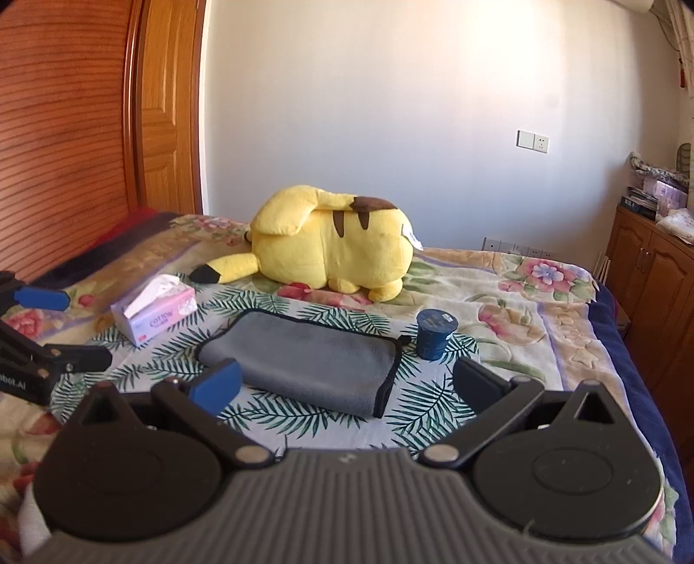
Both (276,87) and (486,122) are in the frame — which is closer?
(486,122)

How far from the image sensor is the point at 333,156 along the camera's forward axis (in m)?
1.60

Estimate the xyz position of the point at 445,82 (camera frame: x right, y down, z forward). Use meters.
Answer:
(0.467, -0.971, 1.279)

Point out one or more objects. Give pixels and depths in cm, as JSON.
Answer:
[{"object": "cup", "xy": [436, 335], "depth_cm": 47.7}, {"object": "tissue pack", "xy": [153, 310], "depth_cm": 48.0}, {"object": "palm-leaf cloth", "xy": [329, 424], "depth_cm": 37.9}, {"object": "towel", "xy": [303, 364], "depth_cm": 46.2}, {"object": "plush toy", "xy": [333, 243], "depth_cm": 69.7}]

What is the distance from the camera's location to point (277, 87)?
1491 millimetres

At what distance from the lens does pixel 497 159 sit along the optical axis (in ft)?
4.51

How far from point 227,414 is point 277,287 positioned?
1.219 ft

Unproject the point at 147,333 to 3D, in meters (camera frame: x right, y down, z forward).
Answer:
(-0.349, 0.086, 0.474)

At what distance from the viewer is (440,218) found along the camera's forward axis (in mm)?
1593

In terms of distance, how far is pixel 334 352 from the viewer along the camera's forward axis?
1.626ft

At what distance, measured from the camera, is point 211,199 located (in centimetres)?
191.7

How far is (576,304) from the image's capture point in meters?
0.70

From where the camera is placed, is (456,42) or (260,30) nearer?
(456,42)

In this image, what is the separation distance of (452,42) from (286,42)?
2.863 feet

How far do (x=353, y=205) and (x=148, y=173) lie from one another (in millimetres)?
1352

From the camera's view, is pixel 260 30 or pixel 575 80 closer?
pixel 575 80

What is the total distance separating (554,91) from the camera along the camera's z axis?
111.9 cm

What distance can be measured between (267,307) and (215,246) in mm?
391
